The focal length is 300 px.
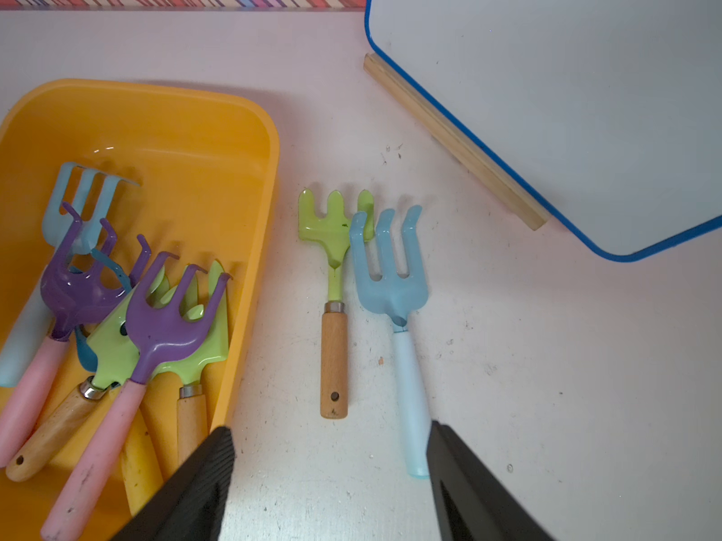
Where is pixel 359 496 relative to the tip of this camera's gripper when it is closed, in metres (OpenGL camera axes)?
(0.006, -0.119, -0.150)

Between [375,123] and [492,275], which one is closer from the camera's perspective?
[492,275]

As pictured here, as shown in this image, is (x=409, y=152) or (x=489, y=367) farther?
(x=409, y=152)

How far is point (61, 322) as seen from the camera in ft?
0.81

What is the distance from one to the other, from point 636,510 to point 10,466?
497mm

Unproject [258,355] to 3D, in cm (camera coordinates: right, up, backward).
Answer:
(-9.4, -7.2, -26.8)

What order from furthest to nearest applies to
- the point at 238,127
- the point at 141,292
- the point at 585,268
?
the point at 585,268, the point at 238,127, the point at 141,292

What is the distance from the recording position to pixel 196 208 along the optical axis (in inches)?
11.69

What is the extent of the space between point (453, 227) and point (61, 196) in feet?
1.26

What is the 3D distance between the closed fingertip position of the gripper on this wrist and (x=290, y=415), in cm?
18.3

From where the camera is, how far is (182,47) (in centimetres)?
35.0

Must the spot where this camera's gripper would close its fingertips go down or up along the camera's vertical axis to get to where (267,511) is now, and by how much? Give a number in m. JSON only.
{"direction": "down", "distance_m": 0.130}

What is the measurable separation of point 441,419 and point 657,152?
0.22 meters

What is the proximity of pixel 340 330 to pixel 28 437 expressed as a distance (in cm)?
28.6

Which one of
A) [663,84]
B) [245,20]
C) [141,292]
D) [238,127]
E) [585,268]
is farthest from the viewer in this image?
[245,20]

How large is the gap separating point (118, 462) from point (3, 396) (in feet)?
0.43

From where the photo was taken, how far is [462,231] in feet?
1.00

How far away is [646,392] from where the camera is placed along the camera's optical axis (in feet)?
0.90

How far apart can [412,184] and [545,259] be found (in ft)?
0.46

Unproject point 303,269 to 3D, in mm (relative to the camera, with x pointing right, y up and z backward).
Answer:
(-57, 1, -288)

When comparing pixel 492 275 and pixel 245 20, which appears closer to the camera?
pixel 492 275

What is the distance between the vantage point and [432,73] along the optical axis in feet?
0.89

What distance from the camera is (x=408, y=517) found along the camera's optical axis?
244 mm

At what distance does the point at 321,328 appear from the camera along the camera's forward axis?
10.27 inches

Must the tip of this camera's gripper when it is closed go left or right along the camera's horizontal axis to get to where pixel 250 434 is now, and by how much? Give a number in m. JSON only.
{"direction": "left", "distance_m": 0.088}

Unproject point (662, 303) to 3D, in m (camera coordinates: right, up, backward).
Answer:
(0.265, -0.027, -0.295)

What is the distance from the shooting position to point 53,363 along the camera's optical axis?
24.2 centimetres
